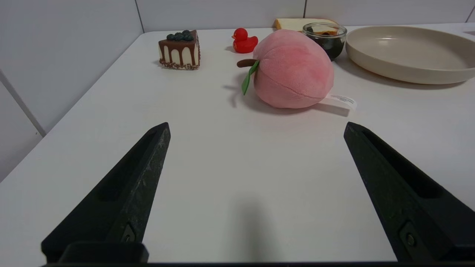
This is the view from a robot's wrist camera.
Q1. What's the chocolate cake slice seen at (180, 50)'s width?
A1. 7.1 centimeters

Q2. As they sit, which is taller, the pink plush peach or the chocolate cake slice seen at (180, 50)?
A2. the pink plush peach

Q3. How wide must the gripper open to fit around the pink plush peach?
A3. 9.5 centimeters

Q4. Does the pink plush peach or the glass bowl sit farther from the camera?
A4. the glass bowl

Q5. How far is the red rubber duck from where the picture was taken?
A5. 46.5 centimeters

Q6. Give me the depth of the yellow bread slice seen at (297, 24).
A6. 55.1 centimeters

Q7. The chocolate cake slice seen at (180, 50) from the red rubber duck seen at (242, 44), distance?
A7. 12.5 centimeters

